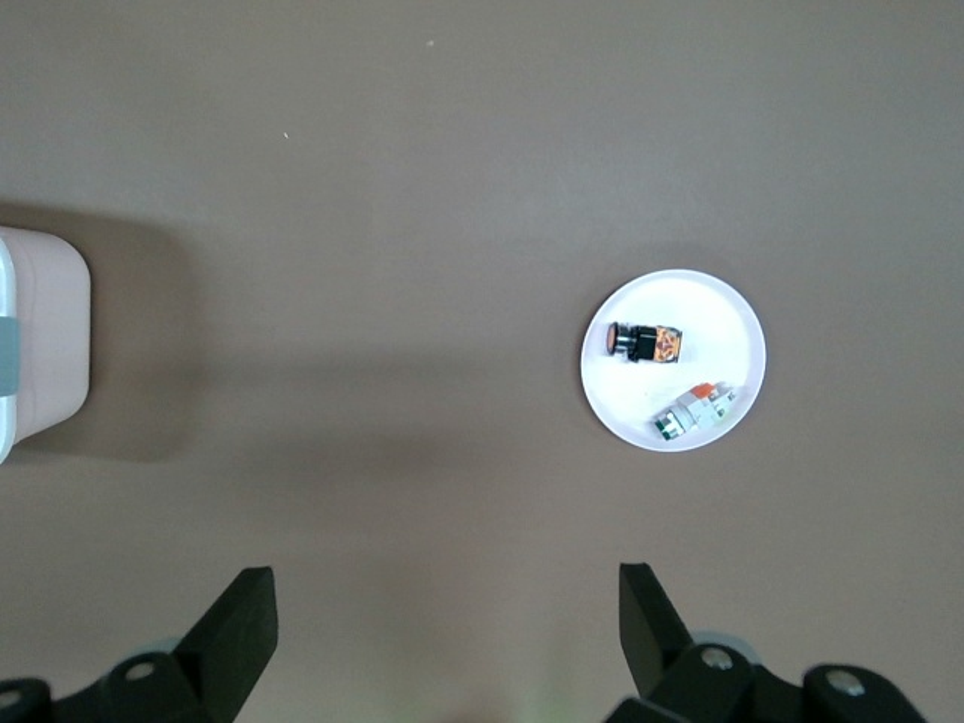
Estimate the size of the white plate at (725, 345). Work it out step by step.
Actual size ~ 18.4 cm
Edge pixels: (582, 360), (765, 360)
Size in the image = 765 - 582 = 183 px
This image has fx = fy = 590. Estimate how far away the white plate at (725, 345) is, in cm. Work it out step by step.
Depth = focal length * actual size / size in the image = 590 * 18.4 / 183 = 59.3 cm
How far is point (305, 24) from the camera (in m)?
0.557
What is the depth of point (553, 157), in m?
0.571
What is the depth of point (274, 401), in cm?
62.0
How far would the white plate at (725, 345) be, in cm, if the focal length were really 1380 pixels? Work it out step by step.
Depth = focal length * actual size / size in the image = 1380 * 18.4 / 183 = 138.8 cm
